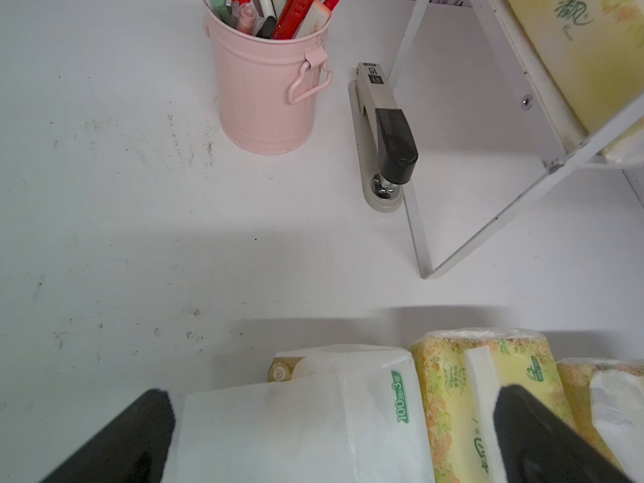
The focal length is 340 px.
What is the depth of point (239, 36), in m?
0.22
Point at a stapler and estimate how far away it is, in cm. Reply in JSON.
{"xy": [384, 136], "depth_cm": 28.5}
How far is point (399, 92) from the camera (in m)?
0.40
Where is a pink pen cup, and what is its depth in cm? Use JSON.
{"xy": [267, 73], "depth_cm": 24.5}
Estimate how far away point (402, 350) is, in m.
0.21
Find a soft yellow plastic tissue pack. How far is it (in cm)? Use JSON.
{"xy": [521, 352], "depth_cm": 23.1}
